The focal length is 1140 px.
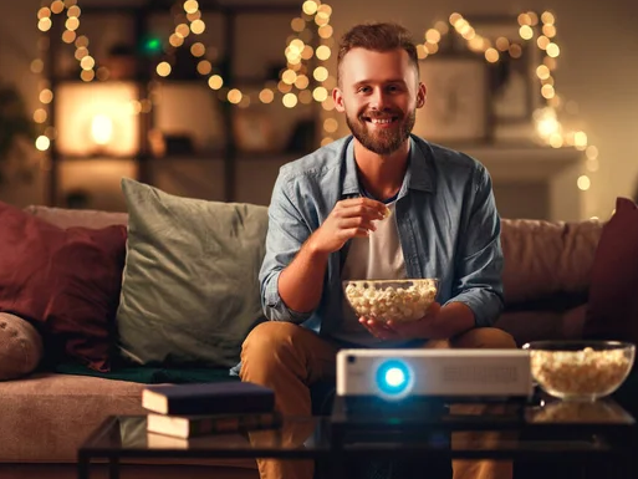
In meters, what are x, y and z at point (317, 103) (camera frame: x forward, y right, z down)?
(6.58, -0.01, -0.78)

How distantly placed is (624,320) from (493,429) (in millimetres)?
1224

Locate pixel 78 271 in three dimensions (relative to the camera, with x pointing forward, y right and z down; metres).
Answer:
(3.04, -0.64, 0.09)

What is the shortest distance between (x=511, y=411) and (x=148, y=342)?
1346mm

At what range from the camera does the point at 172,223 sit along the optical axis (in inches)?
124

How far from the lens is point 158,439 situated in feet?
6.03

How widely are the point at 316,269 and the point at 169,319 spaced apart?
29.0 inches

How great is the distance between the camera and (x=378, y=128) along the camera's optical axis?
2.60 meters

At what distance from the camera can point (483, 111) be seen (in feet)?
21.9

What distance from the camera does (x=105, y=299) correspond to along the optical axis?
307 centimetres

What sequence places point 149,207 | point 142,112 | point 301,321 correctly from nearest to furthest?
point 301,321 < point 149,207 < point 142,112

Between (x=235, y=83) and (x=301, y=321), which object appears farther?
(x=235, y=83)

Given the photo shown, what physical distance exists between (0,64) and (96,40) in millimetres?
591

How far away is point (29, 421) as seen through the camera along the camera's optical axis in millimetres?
2677

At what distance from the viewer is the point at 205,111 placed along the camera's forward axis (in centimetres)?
674

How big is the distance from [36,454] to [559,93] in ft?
15.6

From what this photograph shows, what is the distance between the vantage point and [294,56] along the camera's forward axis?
6.59m

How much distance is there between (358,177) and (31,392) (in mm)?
930

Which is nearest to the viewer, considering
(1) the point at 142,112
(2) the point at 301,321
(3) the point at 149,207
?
(2) the point at 301,321

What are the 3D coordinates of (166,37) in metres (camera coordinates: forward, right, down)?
(6.60, -0.88, -1.16)

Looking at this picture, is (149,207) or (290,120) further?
(290,120)

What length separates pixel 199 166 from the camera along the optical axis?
6.71 meters

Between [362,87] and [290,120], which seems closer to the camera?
[362,87]
